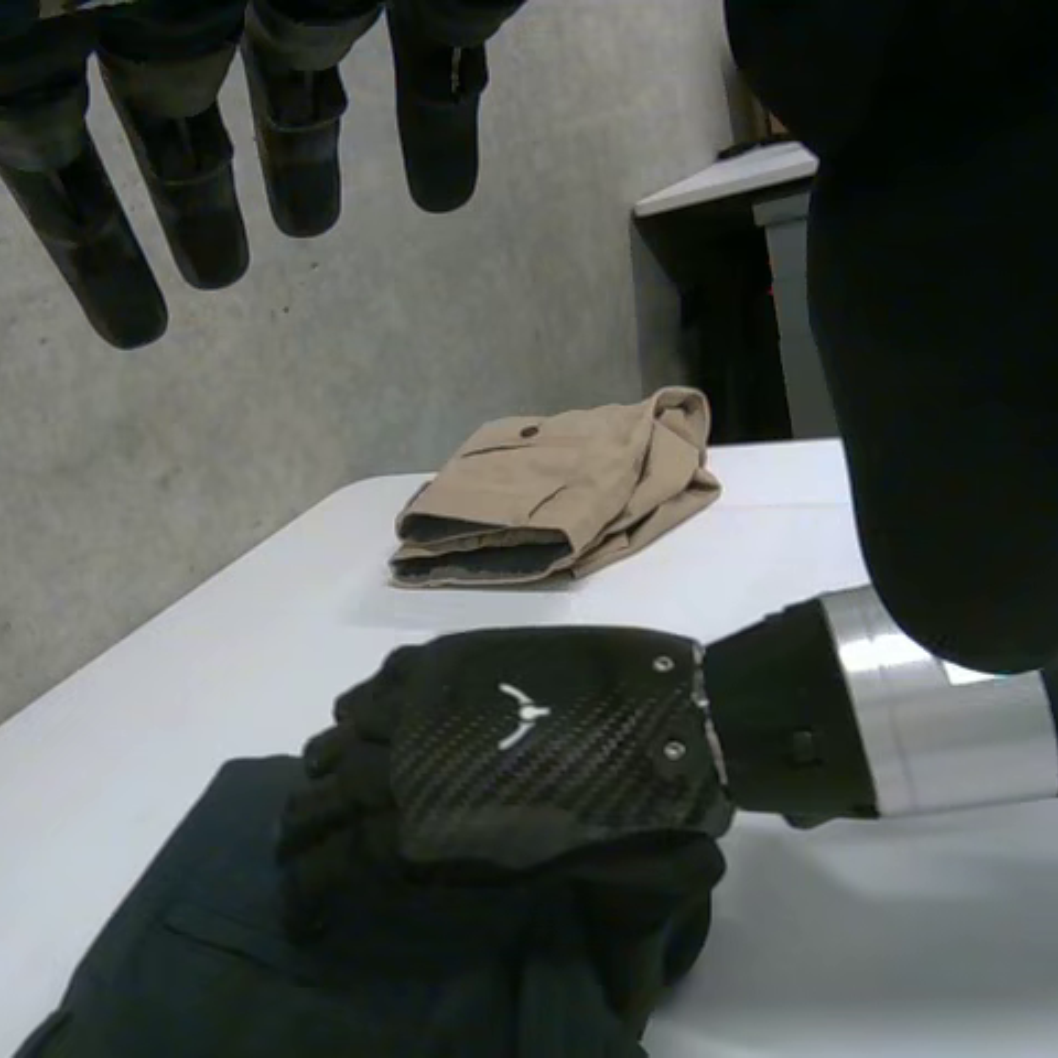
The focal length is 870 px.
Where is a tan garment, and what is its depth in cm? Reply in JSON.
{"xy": [565, 497], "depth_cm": 61.2}
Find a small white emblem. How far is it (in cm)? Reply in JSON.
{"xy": [525, 708], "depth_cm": 25.3}
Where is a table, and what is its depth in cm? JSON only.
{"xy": [27, 838], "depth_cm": 52.0}
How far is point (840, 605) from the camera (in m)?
0.240
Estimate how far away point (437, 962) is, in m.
0.281
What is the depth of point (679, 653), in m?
0.261
